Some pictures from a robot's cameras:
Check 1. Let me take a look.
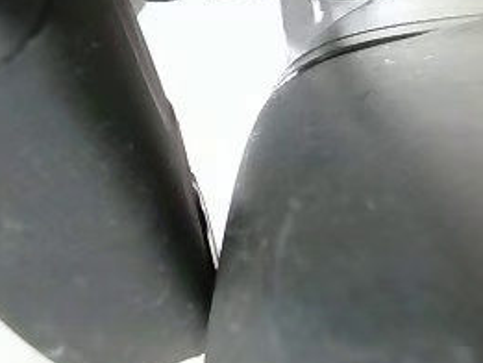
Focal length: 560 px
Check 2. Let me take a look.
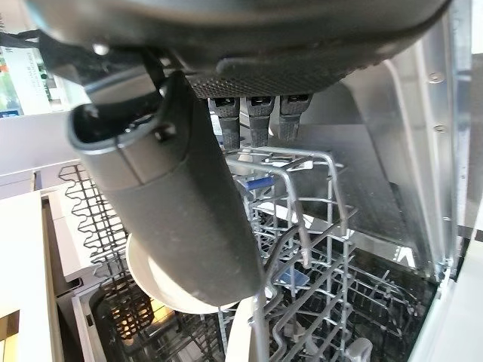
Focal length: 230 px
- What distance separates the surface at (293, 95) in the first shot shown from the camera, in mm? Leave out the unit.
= 110
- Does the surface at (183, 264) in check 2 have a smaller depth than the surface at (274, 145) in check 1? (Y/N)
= Y
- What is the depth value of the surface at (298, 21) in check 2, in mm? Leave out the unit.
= 45
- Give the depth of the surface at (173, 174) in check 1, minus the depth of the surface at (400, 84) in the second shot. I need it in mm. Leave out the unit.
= -90
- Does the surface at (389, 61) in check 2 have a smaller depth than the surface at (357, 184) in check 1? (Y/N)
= N
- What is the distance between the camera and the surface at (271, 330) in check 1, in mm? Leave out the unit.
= 65
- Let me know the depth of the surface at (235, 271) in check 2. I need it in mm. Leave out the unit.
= 81
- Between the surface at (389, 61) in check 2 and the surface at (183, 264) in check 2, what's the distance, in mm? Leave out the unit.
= 175
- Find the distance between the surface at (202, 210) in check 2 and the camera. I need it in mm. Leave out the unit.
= 63
